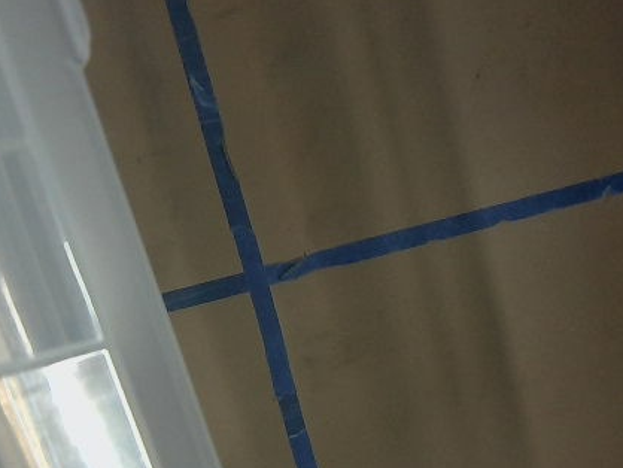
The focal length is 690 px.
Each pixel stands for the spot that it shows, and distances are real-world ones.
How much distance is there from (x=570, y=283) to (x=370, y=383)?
0.112 m

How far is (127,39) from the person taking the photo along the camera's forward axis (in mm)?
308

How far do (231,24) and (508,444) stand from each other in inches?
9.87

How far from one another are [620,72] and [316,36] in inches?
5.67

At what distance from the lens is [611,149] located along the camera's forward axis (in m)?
0.333

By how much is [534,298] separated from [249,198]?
0.150 meters

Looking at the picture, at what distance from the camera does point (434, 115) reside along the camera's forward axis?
1.062 feet

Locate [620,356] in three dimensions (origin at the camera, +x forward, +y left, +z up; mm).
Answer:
(353, -160, -63)

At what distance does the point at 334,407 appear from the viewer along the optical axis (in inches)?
13.60

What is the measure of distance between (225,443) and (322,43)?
0.200 m

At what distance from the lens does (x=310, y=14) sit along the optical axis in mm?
312

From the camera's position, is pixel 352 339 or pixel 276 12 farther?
pixel 352 339

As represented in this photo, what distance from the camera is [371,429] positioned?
0.349 meters

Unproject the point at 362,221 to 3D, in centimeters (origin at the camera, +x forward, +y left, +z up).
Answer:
(33.0, -2.5, 0.6)

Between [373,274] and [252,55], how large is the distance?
0.383 ft

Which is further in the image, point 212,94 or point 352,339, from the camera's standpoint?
point 352,339

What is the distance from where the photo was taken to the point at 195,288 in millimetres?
329

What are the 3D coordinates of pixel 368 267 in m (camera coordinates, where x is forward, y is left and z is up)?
(0.334, -0.028, -0.016)

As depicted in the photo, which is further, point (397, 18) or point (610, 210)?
point (610, 210)

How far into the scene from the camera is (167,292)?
0.328 metres

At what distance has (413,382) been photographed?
347 millimetres
